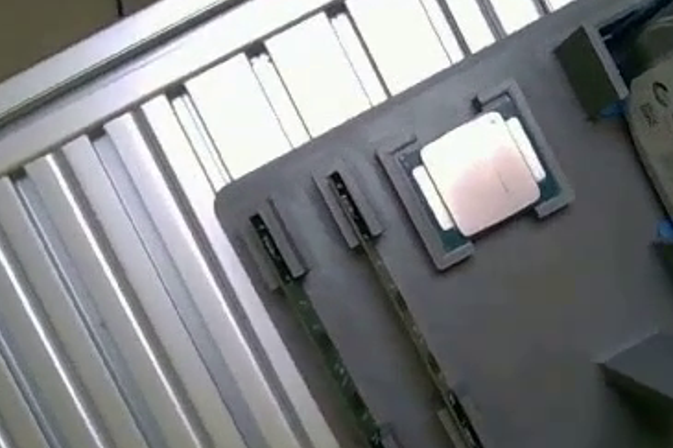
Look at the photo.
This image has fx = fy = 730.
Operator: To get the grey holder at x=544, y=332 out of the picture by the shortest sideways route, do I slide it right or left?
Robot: Right
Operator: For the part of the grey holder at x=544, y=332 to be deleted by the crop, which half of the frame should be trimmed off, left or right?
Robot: Right
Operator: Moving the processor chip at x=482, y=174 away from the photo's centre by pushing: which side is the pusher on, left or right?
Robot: Left
